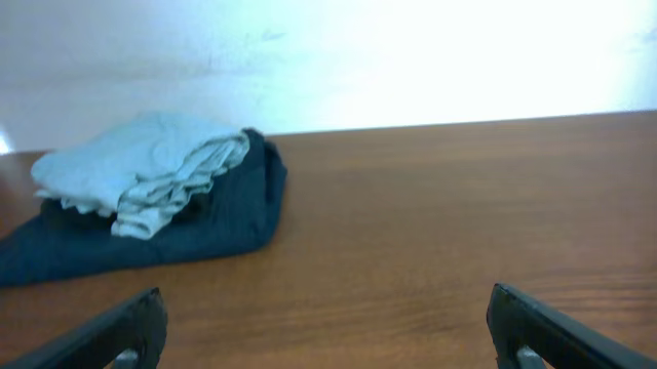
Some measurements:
1. How far are the fingers' ends from the grey cloth near [130, 174], in centimetres? Digits only.
30.1
